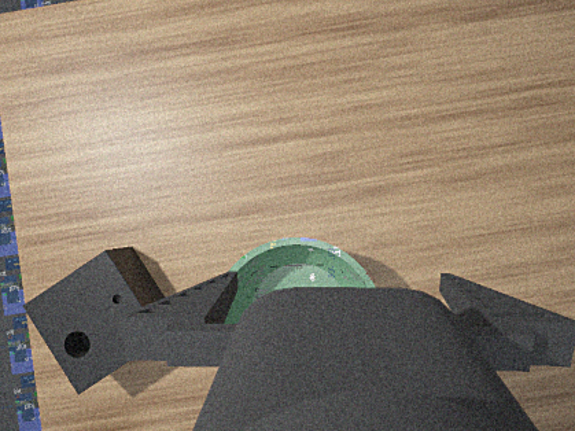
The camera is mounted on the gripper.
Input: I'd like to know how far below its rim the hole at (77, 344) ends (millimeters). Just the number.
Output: 18
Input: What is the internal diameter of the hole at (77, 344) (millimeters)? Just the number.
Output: 18
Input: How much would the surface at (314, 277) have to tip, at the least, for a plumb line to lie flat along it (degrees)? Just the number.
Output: 90
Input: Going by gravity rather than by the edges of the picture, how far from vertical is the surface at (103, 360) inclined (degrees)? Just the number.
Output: 90
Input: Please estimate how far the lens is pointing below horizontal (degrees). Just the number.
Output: 85
